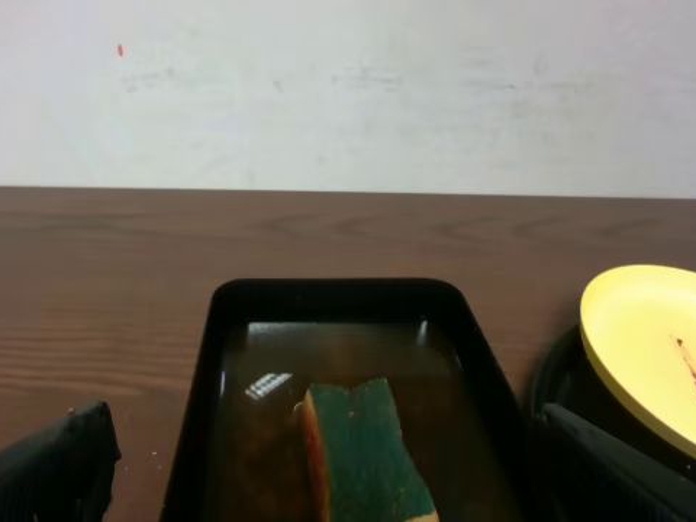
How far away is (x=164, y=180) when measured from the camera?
58.0 centimetres

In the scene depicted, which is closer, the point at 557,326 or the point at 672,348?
the point at 672,348

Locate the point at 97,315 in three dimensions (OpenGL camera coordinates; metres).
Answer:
(-0.205, -0.045, -0.374)

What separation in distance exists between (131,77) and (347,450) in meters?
0.473

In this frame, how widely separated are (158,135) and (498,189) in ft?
1.417

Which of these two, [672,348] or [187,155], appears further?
[187,155]

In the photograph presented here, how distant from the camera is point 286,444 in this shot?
281mm

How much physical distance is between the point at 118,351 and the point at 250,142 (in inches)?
12.20

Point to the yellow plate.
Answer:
(689, 370)

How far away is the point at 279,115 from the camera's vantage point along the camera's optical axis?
0.548 meters

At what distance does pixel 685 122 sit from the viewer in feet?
1.979

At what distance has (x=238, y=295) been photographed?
35.5 cm

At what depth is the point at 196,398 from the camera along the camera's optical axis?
26.5 cm

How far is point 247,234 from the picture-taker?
0.503m

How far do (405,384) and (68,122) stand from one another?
19.26 inches

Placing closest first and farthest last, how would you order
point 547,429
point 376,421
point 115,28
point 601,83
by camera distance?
point 547,429 → point 376,421 → point 115,28 → point 601,83

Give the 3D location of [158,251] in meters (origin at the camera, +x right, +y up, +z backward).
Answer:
(-0.191, 0.009, -0.465)

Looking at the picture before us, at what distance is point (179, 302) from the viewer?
1.298 ft
